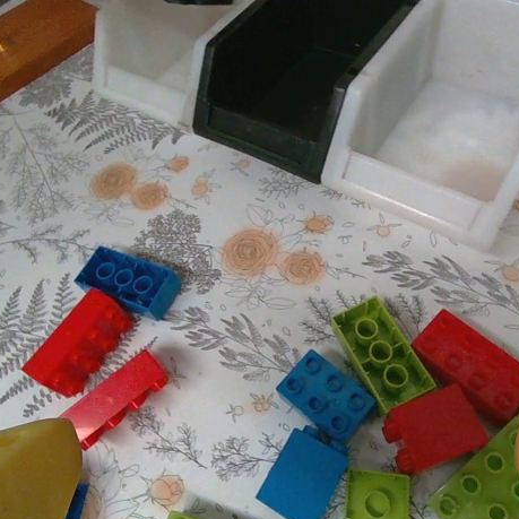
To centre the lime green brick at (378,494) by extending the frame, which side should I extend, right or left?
Right.
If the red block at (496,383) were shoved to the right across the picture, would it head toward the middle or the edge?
The edge.
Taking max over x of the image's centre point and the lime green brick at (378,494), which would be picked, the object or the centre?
The object.
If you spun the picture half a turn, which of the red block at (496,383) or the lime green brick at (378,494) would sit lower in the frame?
The red block.
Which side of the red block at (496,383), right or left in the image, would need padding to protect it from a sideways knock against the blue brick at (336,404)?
Left.
